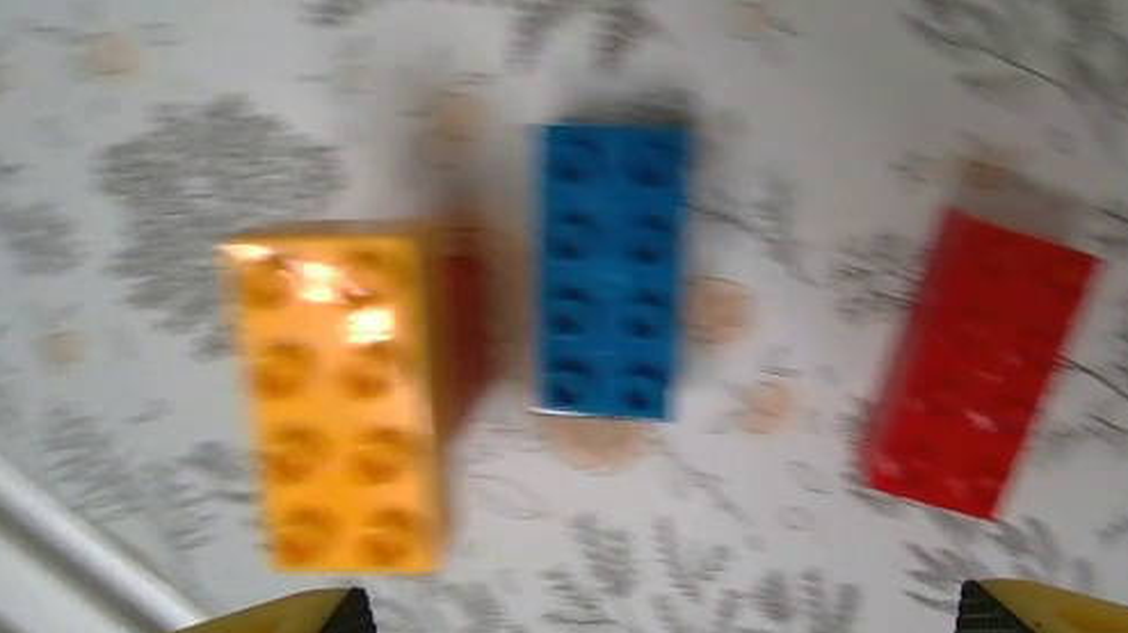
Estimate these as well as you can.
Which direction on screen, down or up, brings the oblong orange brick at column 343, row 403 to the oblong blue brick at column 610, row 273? up
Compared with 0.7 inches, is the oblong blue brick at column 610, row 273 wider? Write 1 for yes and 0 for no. 1
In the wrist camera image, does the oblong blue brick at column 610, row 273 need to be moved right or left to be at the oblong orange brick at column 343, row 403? left
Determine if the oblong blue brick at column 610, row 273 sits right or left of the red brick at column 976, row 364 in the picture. left
